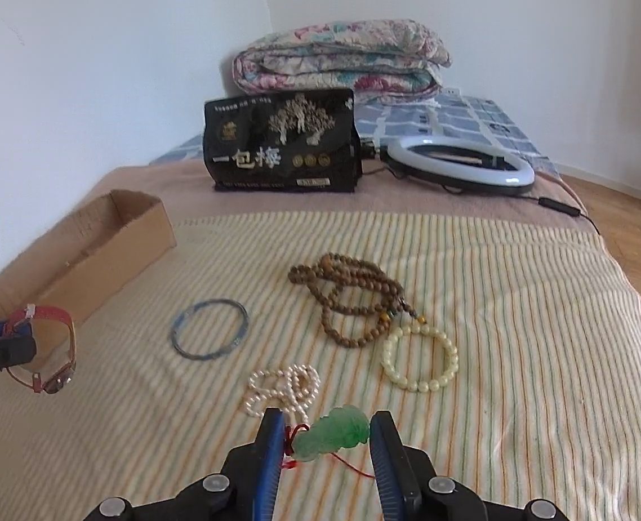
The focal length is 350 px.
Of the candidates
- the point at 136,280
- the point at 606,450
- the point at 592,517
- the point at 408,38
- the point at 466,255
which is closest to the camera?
the point at 592,517

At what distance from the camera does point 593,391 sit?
0.637ft

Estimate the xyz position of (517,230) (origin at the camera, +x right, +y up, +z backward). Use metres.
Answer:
(0.236, 0.046, -0.373)

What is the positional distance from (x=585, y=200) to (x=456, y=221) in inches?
52.30

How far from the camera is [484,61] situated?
1.274 metres

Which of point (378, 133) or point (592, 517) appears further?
point (378, 133)

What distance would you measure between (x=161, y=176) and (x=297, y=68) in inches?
28.03

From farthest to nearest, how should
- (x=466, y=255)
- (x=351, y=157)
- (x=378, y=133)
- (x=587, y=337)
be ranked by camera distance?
(x=378, y=133) → (x=351, y=157) → (x=466, y=255) → (x=587, y=337)

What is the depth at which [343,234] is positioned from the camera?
1.263ft

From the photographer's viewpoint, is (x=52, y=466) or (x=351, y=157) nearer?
(x=52, y=466)

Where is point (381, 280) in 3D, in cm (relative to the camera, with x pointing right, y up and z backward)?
(5.4, -1.7, -30.4)

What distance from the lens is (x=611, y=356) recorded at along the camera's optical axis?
214 millimetres

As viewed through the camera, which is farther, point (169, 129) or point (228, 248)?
point (169, 129)

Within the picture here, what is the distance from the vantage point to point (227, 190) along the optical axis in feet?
1.782

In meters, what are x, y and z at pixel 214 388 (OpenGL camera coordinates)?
(-0.080, -0.093, -0.237)

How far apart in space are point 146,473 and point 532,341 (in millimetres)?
313

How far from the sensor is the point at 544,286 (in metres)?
0.288

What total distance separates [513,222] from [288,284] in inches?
11.26

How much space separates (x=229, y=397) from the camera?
22.9cm

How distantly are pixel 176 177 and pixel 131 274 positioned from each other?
0.335m

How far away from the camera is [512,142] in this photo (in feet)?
2.518

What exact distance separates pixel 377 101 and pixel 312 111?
2.546ft

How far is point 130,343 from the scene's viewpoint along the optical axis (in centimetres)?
28.3
